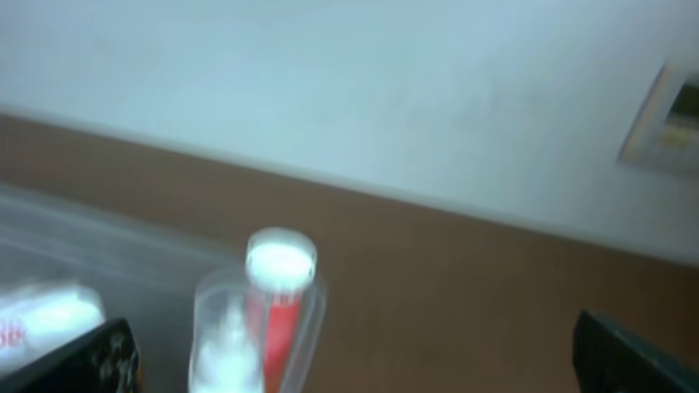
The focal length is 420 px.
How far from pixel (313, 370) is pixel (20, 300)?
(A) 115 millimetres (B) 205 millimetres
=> (B) 205 millimetres
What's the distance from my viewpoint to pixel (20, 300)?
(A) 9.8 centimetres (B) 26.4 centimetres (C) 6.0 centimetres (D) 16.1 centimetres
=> (B) 26.4 centimetres
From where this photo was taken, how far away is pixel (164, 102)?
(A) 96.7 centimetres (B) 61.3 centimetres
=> (B) 61.3 centimetres
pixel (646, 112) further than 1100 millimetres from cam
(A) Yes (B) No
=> (B) No
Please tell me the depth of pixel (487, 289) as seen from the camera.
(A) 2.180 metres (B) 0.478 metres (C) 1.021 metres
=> (B) 0.478 metres
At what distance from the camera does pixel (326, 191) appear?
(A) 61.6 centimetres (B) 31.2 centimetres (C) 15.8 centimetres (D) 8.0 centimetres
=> (A) 61.6 centimetres
